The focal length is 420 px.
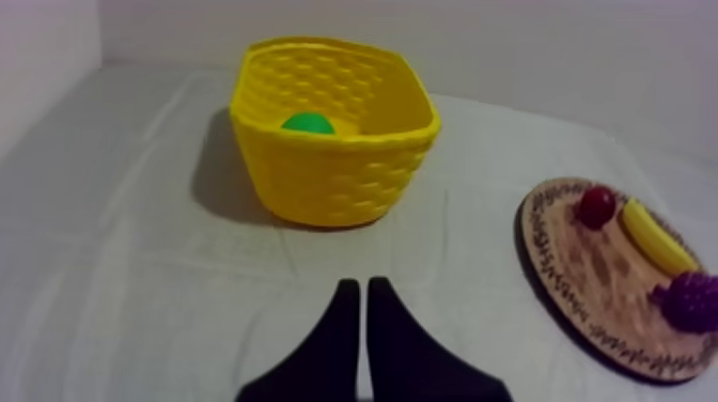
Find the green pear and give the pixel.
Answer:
(309,122)

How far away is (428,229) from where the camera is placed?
1.417ft

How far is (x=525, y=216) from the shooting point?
45.3cm

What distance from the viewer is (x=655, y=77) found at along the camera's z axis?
25.85 inches

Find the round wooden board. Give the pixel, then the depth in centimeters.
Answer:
[556,257], 41.6 centimeters

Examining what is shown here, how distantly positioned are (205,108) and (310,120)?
198 mm

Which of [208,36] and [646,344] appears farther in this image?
[208,36]

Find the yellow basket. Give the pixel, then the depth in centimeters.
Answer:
(331, 176), 34.4 centimeters

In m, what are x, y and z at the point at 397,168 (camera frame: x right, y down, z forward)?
(0.034, -0.031, 0.358)

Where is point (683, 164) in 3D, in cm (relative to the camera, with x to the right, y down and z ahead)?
(75.3, -9.4, 73.6)

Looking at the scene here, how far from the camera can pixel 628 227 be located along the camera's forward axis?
47.9cm

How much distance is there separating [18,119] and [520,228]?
2.181 ft

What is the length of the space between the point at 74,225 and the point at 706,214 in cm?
99.8

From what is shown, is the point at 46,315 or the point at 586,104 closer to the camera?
the point at 46,315

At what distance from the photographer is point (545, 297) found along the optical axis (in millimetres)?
380

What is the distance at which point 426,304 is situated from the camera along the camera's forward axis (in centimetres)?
35.4

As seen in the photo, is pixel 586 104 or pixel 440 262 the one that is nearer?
pixel 440 262

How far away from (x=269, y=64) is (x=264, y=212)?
18.8 cm

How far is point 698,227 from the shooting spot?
55.1cm

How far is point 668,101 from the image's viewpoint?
0.69 m
